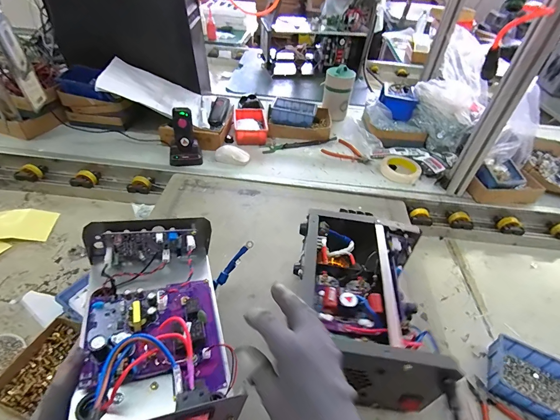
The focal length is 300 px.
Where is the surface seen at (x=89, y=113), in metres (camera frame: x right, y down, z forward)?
(-0.539, -0.274, 0.863)

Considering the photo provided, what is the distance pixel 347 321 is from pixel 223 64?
61.30 inches

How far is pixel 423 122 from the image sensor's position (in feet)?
3.055

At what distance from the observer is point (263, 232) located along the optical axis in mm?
669

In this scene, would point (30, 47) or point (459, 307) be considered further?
point (30, 47)

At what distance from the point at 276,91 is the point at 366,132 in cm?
53.6

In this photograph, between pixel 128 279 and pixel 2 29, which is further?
pixel 2 29

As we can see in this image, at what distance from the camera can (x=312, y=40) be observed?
132.2 centimetres

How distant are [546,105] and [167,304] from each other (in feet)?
6.316

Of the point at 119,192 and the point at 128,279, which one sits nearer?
the point at 128,279

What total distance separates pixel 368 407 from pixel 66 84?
1.031 meters

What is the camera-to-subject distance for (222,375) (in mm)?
325

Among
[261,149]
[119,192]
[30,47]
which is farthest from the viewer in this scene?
[30,47]

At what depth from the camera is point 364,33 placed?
1.282 meters

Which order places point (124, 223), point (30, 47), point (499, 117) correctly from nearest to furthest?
1. point (124, 223)
2. point (499, 117)
3. point (30, 47)

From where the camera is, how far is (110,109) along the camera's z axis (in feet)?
2.816

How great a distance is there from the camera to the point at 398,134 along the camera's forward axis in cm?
93.3

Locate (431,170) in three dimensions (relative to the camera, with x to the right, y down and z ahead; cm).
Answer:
(41.7, -10.8, 84.1)

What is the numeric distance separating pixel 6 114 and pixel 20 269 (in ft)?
1.228

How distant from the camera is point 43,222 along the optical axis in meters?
0.710

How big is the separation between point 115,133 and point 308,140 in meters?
0.570

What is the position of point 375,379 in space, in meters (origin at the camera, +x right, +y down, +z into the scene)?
(0.118, 0.208, 0.374)

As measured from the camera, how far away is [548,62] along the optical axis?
1.410 meters
